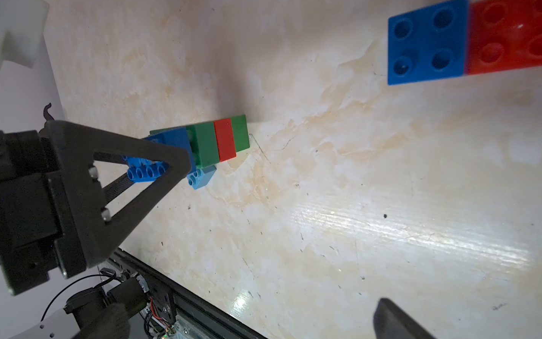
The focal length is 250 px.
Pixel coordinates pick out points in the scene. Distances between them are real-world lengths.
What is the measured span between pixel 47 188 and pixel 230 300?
0.950 feet

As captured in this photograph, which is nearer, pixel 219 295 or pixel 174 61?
pixel 174 61

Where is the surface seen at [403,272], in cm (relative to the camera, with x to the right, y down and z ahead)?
(9.9, 7.4, 20.3)

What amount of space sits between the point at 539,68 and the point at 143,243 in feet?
1.761

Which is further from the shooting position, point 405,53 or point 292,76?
point 292,76

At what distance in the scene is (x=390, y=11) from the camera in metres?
0.169

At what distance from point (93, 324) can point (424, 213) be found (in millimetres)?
196

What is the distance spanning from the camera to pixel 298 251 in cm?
25.7

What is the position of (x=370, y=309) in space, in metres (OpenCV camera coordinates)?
(0.085, 0.112, 0.226)

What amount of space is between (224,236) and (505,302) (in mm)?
255

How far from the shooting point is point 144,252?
0.479 metres

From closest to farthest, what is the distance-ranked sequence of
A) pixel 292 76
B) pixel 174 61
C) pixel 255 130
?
pixel 292 76 < pixel 255 130 < pixel 174 61

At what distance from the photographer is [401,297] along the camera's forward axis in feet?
0.683

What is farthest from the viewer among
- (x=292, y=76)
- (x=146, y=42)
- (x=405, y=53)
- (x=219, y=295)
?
(x=219, y=295)

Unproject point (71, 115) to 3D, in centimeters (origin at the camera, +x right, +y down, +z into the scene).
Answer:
(-45.5, -11.5, 54.3)

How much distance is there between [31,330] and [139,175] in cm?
33.6

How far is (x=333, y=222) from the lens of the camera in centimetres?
22.7

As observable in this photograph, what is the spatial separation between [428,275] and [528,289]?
0.162 feet

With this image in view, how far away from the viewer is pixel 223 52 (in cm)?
25.2

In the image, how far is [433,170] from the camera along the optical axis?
17.7 cm

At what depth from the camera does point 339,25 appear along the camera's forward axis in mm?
188

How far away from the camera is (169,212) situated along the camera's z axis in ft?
1.267

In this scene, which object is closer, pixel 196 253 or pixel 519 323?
pixel 519 323
